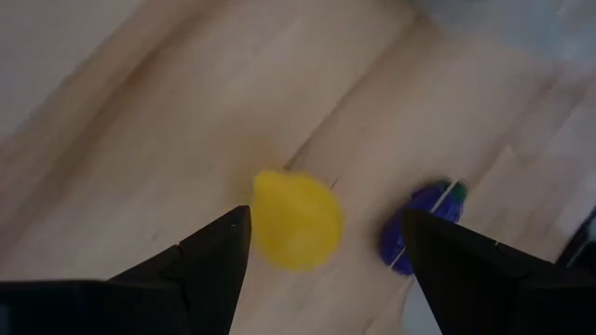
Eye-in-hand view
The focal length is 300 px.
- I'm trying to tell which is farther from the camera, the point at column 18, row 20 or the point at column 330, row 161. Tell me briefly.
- Probably the point at column 330, row 161.
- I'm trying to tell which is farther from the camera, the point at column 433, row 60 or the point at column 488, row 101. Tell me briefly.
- Probably the point at column 488, row 101.
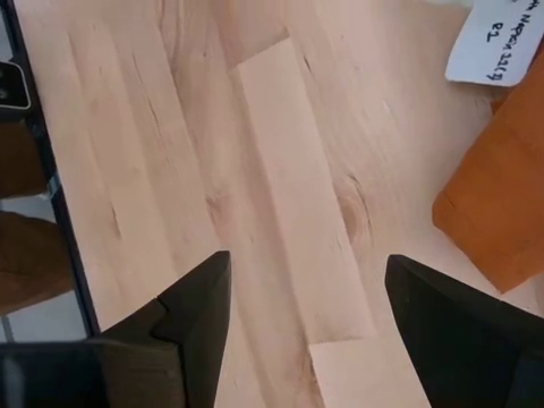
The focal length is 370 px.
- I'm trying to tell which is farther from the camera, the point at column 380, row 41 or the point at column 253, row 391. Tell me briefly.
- Probably the point at column 253, row 391.
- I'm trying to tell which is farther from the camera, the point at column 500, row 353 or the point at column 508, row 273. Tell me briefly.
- Probably the point at column 508, row 273.
